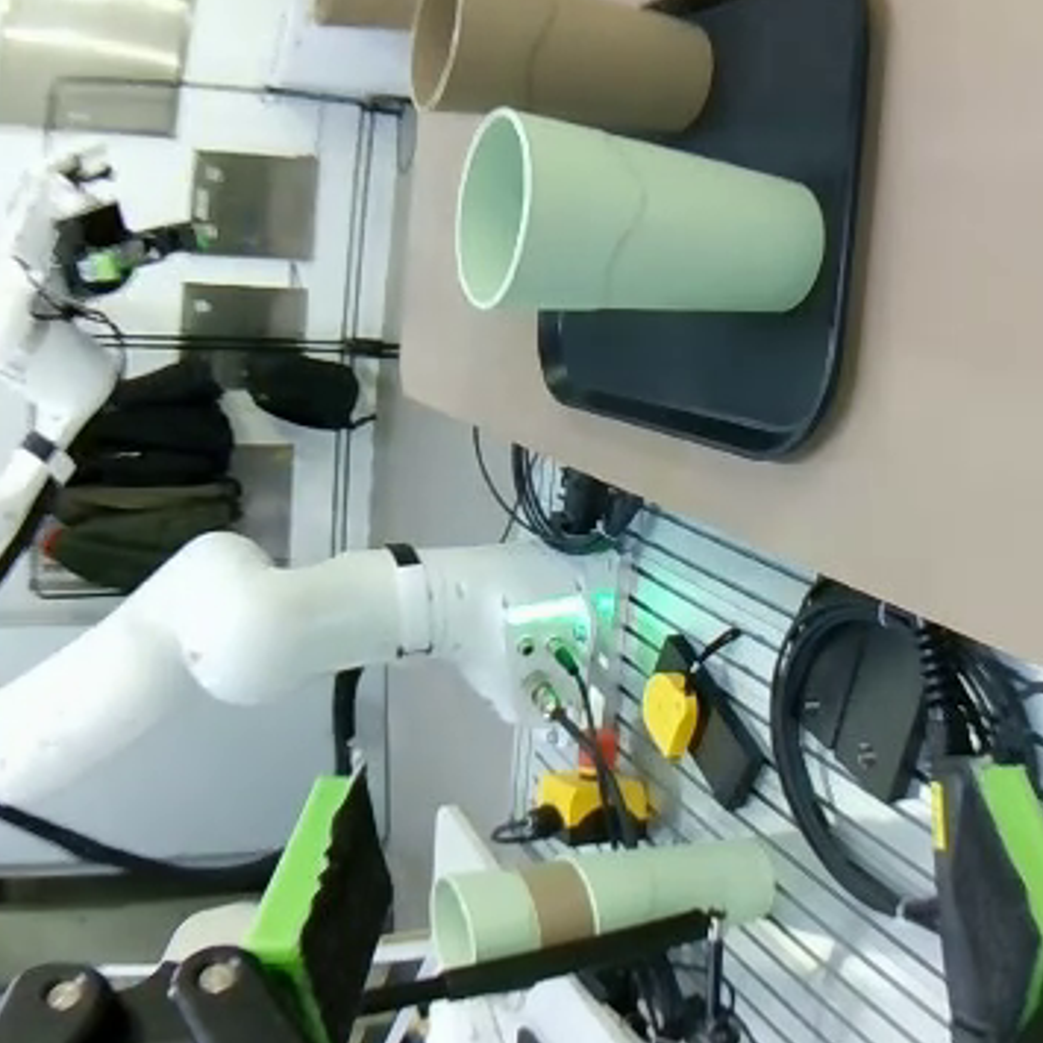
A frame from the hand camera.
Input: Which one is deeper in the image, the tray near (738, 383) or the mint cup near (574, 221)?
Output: It would be the tray.
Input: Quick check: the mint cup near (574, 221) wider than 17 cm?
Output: No
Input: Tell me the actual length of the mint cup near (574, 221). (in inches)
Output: Best guess, 6.7 in.
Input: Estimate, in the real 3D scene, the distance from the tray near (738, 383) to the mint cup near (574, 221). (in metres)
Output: Somewhere around 0.171 m.
